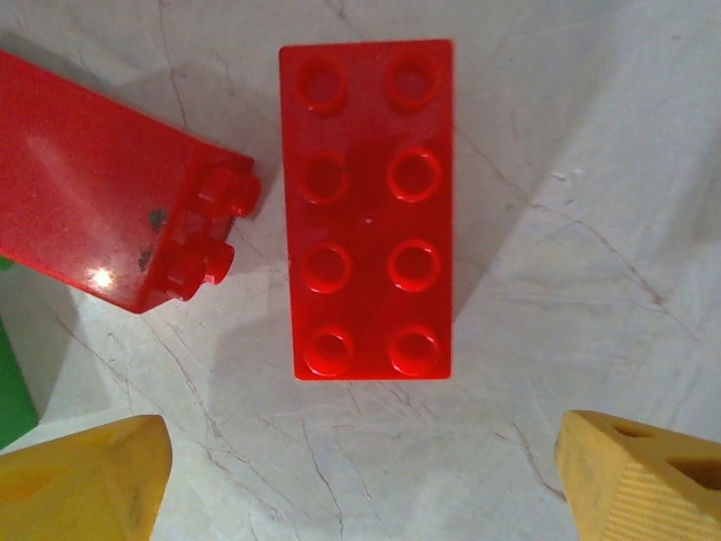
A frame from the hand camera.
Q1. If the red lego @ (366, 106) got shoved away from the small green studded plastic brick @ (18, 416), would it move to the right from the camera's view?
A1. yes

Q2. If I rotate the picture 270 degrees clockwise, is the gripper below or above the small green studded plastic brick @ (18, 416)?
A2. above

